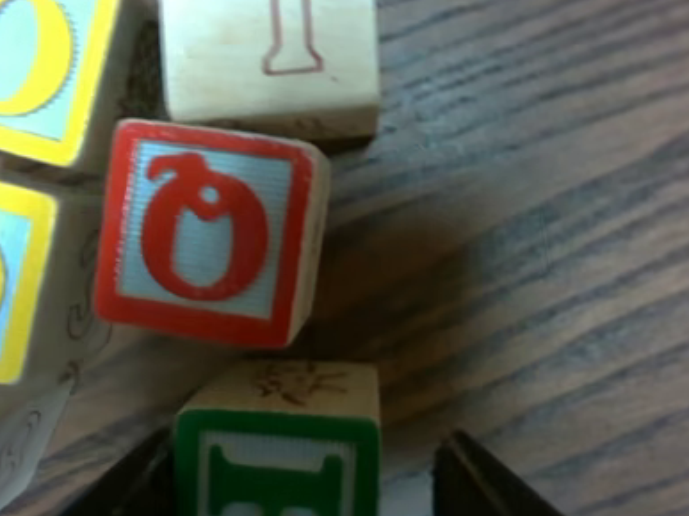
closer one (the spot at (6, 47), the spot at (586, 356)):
spot at (6, 47)
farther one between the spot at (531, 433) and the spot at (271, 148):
spot at (531, 433)
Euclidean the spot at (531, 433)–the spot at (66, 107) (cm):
10
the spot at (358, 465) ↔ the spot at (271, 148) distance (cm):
4
